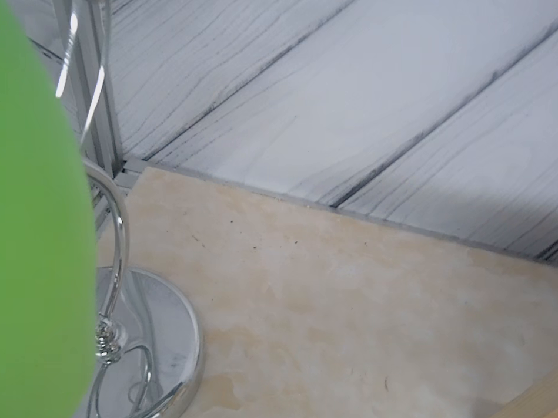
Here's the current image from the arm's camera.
For this image, is the camera closer to the spot at pixel (168, 130) or not, when compared with the spot at pixel (205, 280)?
A) No
B) Yes
-> A
Can you tell if the spot at pixel (229, 392) is more than 20 inches away from the camera?
A) Yes
B) No
-> B
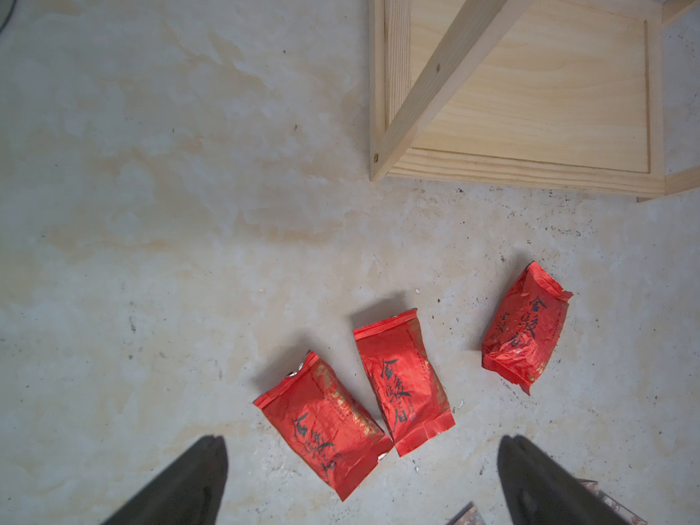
For this image, is the camera closer to the spot at pixel (78, 146) or not, when compared with the spot at pixel (579, 453)?
A) No
B) Yes
-> B
Can you tell if the spot at pixel (596, 405) is more than 6 inches away from the camera?
A) Yes
B) No
-> A
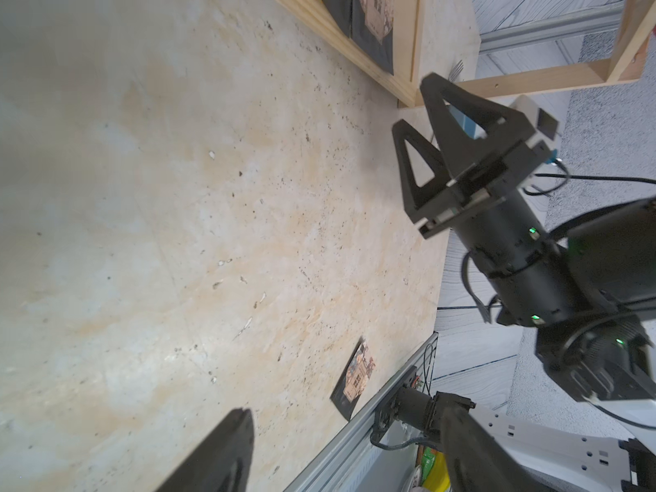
For this image, is the camera closer to the spot at pixel (402, 154) or not, when compared with the spot at pixel (176, 359)?
A) Yes
B) No
-> B
Can you tell if the spot at pixel (638, 132) is more than 9 inches away from the camera?
A) No
B) Yes
-> B
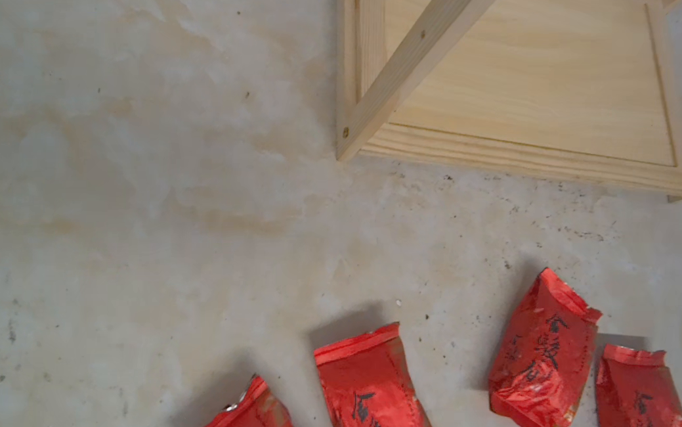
For this image, is the camera closer to the spot at pixel (319, 275) or not, when compared with the spot at pixel (84, 395)?
A) Yes
B) No
-> B
Can you tell if the spot at pixel (629, 37) is more than 7.7 inches away from the camera?
A) No
B) Yes
-> B
